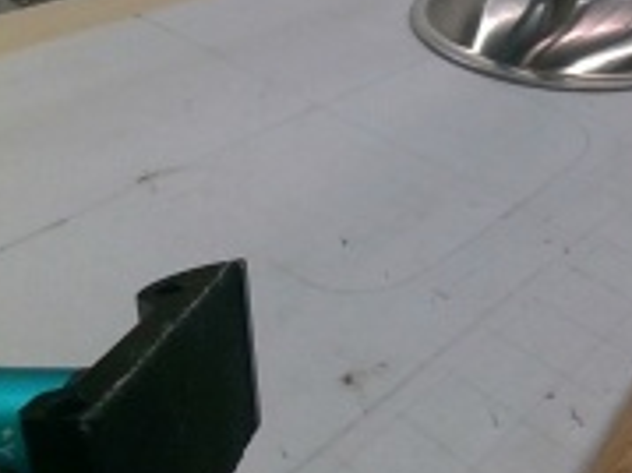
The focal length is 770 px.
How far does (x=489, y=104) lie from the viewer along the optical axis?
1.041ft

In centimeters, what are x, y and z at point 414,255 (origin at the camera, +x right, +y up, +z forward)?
(3.2, -0.6, 24.0)

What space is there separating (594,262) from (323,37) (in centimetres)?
19.4

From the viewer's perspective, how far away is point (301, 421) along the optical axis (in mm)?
191

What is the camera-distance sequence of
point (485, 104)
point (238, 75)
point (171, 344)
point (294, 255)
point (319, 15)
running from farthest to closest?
1. point (319, 15)
2. point (238, 75)
3. point (485, 104)
4. point (294, 255)
5. point (171, 344)

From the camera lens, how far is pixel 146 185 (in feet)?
0.917

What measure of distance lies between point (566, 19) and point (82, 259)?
0.815 feet

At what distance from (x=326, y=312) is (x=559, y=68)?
0.585ft

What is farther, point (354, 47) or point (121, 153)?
point (354, 47)

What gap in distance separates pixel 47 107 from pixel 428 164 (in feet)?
0.500

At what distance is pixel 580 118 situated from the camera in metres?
0.304

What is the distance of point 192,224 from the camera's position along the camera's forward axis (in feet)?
0.852

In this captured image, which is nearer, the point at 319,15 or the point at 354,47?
the point at 354,47

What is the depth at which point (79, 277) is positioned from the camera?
24.1 centimetres

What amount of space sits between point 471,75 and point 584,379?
7.09 inches

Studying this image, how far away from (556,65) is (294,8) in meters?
0.140

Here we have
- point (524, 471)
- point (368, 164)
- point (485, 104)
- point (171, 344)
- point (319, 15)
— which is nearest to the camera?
point (171, 344)

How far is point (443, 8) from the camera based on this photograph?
15.14 inches

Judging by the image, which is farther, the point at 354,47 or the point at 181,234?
the point at 354,47

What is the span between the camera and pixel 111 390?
0.073 meters

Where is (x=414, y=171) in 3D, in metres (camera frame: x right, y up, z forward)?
(0.037, 0.024, 0.279)

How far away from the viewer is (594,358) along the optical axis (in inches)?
7.87

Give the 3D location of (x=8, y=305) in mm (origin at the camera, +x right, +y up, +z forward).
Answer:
(-84, -20, 234)
